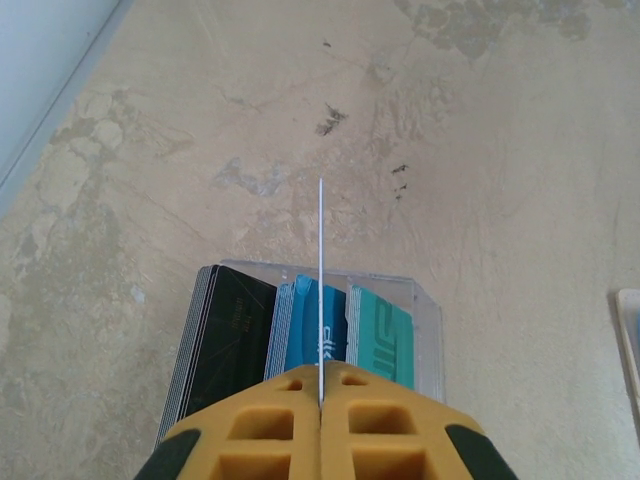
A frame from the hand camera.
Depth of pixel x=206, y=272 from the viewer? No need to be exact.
19 centimeters.
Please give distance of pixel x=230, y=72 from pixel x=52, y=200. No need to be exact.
20 centimeters.
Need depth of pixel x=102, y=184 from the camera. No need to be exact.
33 centimeters.
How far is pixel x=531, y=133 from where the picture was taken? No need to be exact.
28 centimeters.
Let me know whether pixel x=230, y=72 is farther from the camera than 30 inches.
No.
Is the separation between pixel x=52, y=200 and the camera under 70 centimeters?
Yes.
